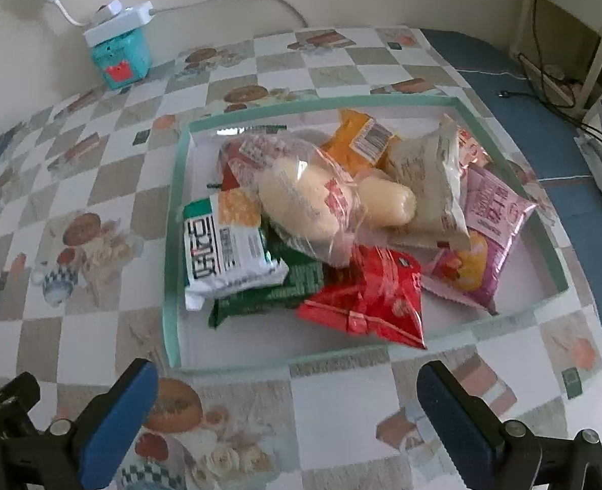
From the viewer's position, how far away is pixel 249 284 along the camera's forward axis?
17.4 cm

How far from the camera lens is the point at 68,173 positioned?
0.308m

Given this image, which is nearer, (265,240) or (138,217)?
(265,240)

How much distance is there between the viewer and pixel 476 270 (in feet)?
0.591

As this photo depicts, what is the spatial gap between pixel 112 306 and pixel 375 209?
0.702ft

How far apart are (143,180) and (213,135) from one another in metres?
0.084

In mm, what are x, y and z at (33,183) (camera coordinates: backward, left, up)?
(-312, 373, 98)

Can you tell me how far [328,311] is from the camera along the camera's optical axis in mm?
159

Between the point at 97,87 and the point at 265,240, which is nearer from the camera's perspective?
the point at 265,240

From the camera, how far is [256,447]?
162 millimetres

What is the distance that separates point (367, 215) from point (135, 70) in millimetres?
444

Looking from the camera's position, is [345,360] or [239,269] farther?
[345,360]

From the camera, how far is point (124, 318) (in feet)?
0.693

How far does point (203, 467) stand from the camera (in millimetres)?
154

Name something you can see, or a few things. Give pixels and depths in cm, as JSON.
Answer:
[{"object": "green-rimmed tray", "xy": [173, 237], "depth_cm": 21.7}]

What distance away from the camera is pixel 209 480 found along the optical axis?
0.149 meters

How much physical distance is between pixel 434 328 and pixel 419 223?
0.072 meters

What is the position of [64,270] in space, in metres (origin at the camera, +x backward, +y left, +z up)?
(-0.236, 0.227, -0.020)
